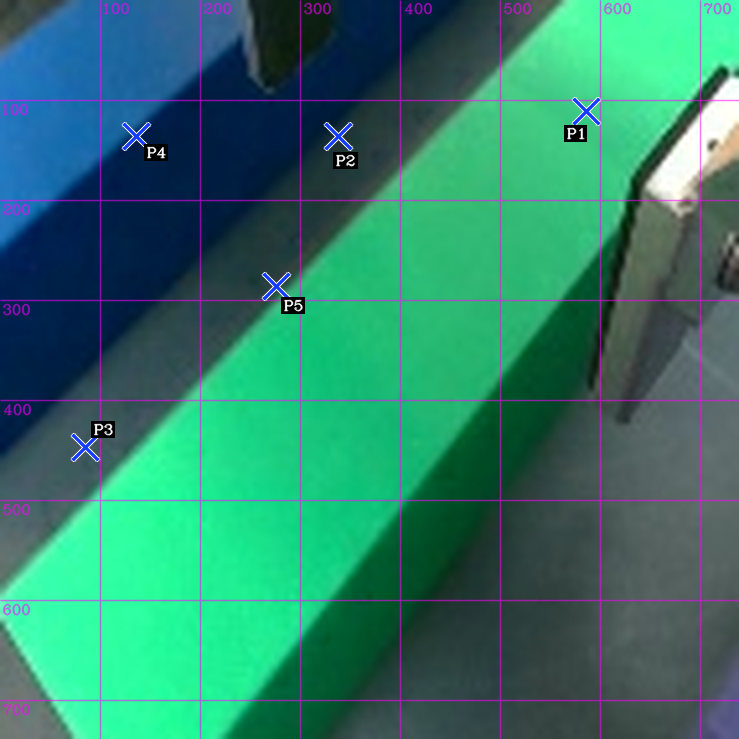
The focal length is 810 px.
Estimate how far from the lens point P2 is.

That's 21.2cm.

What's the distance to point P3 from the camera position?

It's about 17.6cm away.

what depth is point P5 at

The depth is 19.2cm.

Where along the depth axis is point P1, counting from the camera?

The camera is 16.0cm from point P1.

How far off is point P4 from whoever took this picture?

Roughly 16.6cm.

